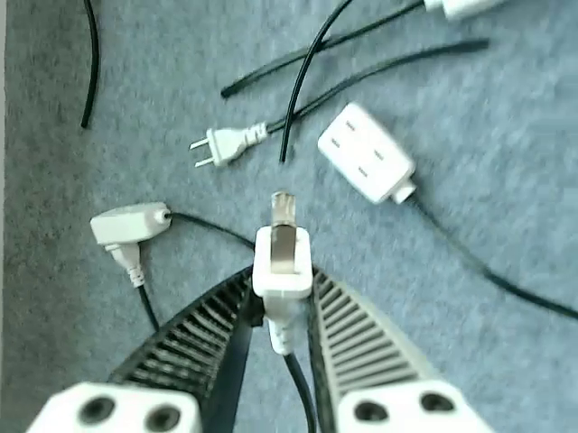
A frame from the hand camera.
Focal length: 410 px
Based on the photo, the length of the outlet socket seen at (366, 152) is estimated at 59 mm.
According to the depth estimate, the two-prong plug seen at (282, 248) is 119 mm from the camera.
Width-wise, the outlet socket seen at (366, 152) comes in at 32 mm.
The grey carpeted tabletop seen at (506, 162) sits 208 mm from the camera.
